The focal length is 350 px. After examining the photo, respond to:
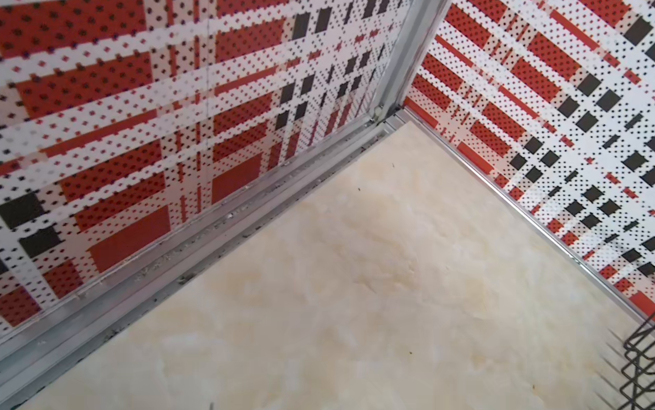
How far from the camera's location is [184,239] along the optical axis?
1.274ft

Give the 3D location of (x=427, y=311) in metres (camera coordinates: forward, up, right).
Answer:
(0.349, -0.105, 0.106)

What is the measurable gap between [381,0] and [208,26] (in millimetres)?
225

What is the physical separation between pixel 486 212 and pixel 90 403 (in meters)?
0.450

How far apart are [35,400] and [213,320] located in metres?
0.107

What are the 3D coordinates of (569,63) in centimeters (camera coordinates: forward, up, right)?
(40.8, 16.6, 30.4)

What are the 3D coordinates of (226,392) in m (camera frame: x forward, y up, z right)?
(0.268, -0.132, -0.073)

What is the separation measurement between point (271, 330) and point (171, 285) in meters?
0.092

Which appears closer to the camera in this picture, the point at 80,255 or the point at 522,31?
the point at 80,255

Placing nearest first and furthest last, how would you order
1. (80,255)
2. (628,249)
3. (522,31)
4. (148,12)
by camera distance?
(148,12)
(80,255)
(522,31)
(628,249)

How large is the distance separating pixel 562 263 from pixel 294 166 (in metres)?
0.396

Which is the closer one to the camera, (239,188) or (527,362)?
(527,362)

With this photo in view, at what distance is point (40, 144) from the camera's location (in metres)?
0.231

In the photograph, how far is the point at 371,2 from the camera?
396mm

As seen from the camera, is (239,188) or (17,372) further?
(239,188)

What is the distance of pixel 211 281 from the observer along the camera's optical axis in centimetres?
31.6

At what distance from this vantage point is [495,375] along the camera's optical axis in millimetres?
324

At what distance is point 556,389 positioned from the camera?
331 mm

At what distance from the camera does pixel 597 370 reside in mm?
358

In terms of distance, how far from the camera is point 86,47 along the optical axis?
21.6cm

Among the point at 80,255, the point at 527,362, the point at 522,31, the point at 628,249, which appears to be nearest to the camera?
the point at 80,255

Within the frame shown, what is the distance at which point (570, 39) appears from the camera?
1.297 feet

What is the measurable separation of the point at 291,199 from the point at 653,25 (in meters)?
0.432
